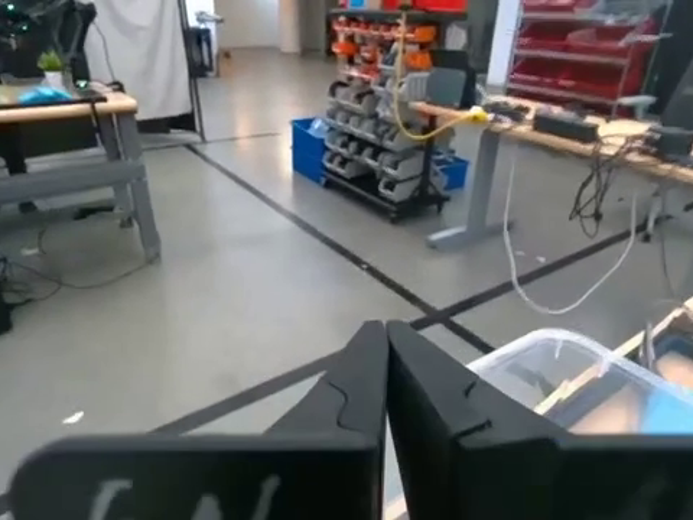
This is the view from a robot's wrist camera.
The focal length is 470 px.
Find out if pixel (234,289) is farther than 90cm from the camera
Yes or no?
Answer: Yes.
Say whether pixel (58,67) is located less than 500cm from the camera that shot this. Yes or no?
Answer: Yes.
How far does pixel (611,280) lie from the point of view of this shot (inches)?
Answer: 97.0in.
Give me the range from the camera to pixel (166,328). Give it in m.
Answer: 1.996m.
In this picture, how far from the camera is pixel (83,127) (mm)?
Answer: 2217mm.
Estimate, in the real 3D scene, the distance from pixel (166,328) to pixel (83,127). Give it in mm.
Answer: 1069mm.
